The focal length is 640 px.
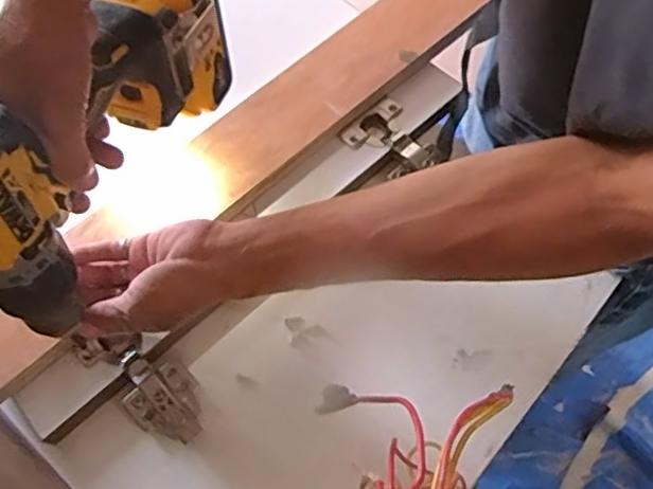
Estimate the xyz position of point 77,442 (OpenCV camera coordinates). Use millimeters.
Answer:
(-194, 155, 495)

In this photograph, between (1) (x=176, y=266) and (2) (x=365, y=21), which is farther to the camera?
(2) (x=365, y=21)

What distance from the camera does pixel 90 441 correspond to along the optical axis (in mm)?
495

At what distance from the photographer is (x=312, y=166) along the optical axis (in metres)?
0.556

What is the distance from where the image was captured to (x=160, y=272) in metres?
0.432

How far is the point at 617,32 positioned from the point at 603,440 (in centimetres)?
109.9

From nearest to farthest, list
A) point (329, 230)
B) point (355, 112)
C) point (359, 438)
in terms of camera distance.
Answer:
1. point (329, 230)
2. point (359, 438)
3. point (355, 112)

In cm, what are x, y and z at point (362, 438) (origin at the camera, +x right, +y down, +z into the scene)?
(2.7, 14.5, 47.4)

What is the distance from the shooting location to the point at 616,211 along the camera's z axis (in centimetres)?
30.7

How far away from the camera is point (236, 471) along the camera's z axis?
0.485 meters

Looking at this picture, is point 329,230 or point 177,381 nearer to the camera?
point 329,230

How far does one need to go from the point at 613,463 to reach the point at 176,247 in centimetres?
104.3

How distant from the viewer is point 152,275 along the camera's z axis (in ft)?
1.425

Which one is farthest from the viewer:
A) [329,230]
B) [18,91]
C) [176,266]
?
[176,266]

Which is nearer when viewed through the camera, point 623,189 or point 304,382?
point 623,189

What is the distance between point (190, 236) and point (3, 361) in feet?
0.637

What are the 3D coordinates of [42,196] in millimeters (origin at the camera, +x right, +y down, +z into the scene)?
(-162, -27, 362)

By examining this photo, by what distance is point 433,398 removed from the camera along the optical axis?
483mm

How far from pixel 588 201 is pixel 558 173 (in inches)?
0.91

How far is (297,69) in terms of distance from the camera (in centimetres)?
58.9

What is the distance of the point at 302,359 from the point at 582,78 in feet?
0.999

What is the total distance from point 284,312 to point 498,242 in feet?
0.725

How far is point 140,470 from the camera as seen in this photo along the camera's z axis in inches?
19.30
